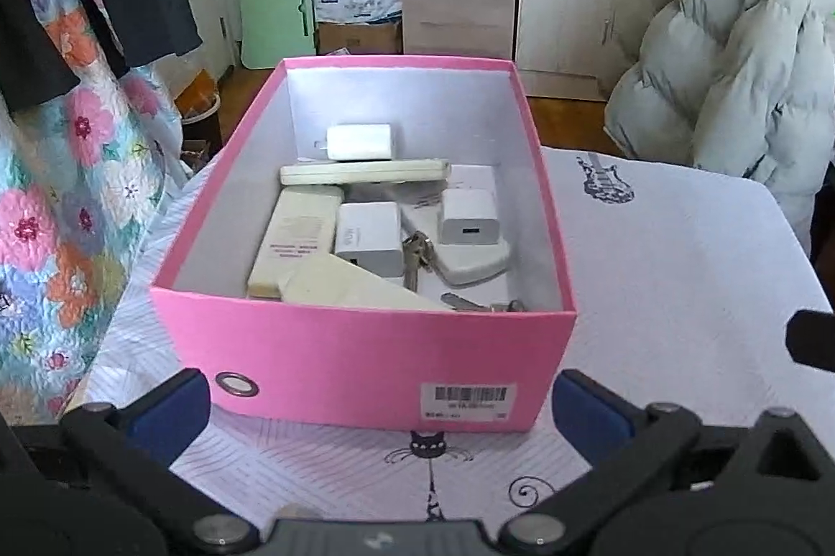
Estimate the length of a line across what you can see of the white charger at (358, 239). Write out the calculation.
True span ~ 4.9 cm
Edges: (335, 239), (402, 239)
Span in the image = 402 - 335 = 67 px
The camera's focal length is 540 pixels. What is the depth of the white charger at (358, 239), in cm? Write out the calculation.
Depth = focal length * true span / span in the image = 540 * 4.9 / 67 = 39.5 cm
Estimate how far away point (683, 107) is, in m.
0.948
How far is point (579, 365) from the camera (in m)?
0.330
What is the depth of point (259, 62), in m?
2.533
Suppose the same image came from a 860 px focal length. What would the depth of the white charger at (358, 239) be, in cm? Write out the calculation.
Depth = focal length * true span / span in the image = 860 * 4.9 / 67 = 62.9 cm
